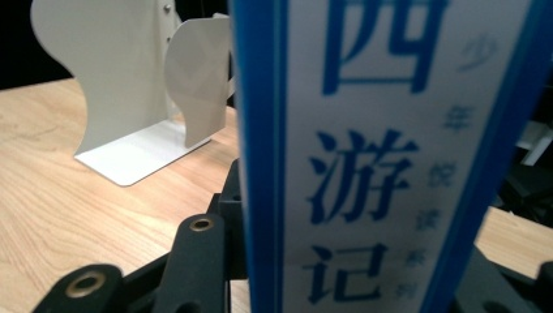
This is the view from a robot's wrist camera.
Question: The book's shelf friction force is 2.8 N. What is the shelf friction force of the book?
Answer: 2.8 N

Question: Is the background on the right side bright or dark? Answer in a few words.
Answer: Mostly dark.

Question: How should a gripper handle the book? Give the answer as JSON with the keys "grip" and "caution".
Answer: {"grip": "close firmly on the two covers, on either side of the spine", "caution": "keep it closed and avoid bending the covers or pages"}

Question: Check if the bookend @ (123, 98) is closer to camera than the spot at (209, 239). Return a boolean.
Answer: False

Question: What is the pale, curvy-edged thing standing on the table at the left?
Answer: It looks like a bookend or book stand with wavy-edged upright plates.

